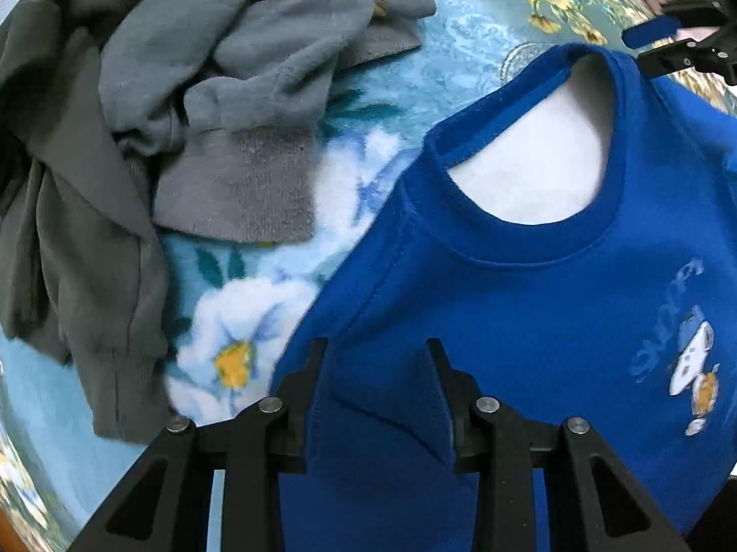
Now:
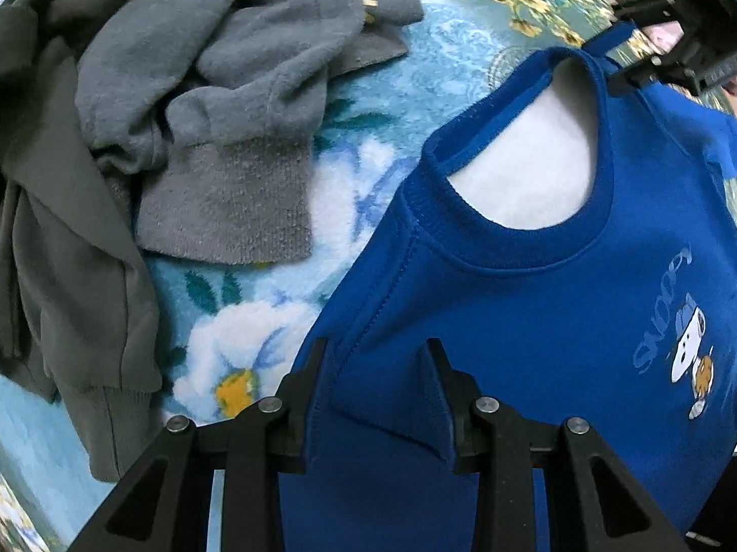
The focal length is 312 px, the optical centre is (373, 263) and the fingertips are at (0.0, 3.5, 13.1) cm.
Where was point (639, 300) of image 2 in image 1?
[642, 306]
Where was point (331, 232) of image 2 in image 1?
[333, 215]
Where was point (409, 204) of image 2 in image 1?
[408, 193]
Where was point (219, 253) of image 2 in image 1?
[226, 231]
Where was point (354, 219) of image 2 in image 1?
[356, 204]
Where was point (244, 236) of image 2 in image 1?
[249, 216]
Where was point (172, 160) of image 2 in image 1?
[189, 143]
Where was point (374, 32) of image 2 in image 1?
[386, 25]
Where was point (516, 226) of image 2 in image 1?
[515, 220]
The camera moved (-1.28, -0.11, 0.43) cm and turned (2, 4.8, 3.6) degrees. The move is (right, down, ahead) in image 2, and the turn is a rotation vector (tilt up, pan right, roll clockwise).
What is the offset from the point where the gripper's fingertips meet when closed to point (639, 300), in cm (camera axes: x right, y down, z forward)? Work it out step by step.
Match in image 1: (642, 306)
Lens distortion: too large to triangulate
Depth ≈ 13.2 cm
Right of the camera ≈ 15.7 cm
Down from the camera ≈ 2.2 cm
Offset = (right, down, depth) - fingertips = (15.7, 2.2, 13.2) - (0.0, 3.5, 13.1) = (15.7, -1.3, 0.1) cm
Is that point where the fingertips would close? no
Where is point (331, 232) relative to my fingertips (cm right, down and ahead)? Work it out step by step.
Match in image 1: (333, 215)
Lens distortion: small
Without the rotation = (333, 215) rotated by (-2, -4.8, -3.6) degrees = (304, 229)
Parallax in x = 304 - 331 = -27 px
Pixels from centre = 304 - 373 = -69 px
Depth = (focal length * move right - pixels from centre * move ahead) / parallax = (312 * (-1.28) - (-69) * 0.43) / (-27) = (-399.36 - (-29.67)) / (-27) = -369.69 / (-27) = 13.7 cm
Right of the camera = (x - centre x) * depth / focal length = (331 - 373) * 13.7 / 312 = -1.8 cm
Down from the camera = (y - centre y) * depth / focal length = (232 - 263) * 13.7 / 312 = -1.4 cm
Offset = (right, down, depth) - fingertips = (-1.8, -1.4, 13.7) - (0.0, 3.5, 13.1) = (-1.8, -4.9, 0.6) cm
Is that point where the fingertips would close? no
